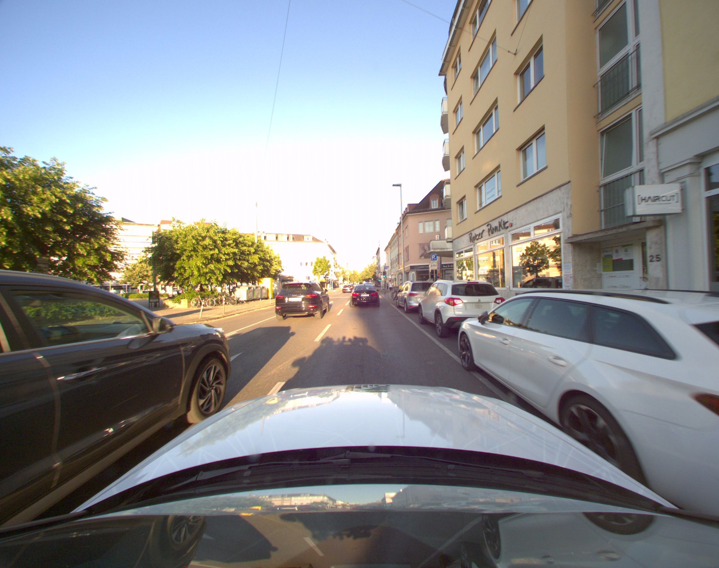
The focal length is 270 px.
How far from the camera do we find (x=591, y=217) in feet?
27.3

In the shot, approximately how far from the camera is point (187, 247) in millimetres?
19844

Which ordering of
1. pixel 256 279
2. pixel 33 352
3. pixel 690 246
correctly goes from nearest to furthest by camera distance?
1. pixel 33 352
2. pixel 690 246
3. pixel 256 279

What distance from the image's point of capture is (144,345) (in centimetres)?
229

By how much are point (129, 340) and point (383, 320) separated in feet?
30.7

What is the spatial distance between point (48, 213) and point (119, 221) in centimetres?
300

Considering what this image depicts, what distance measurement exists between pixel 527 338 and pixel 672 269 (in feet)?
18.4

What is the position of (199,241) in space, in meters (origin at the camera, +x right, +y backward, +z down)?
(-12.94, -21.05, -3.18)

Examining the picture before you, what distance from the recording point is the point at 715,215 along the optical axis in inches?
206

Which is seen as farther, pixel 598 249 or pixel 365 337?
pixel 598 249

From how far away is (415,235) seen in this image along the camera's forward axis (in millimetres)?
38081

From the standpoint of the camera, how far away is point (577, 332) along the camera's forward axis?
2300mm

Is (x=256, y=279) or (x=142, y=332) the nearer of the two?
(x=142, y=332)

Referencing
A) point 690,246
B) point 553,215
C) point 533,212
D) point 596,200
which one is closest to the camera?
point 690,246

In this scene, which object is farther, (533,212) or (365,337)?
(533,212)

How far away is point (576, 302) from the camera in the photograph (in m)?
2.51

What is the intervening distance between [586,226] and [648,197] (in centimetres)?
299

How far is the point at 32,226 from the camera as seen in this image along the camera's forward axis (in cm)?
1160

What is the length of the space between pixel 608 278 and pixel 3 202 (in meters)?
22.0

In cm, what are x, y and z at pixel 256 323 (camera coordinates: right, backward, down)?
(-451, -1119, 169)

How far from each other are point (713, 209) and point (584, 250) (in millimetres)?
2963

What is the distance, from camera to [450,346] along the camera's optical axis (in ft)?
21.1

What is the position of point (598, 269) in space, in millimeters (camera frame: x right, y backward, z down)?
(7232, -8324, -408)
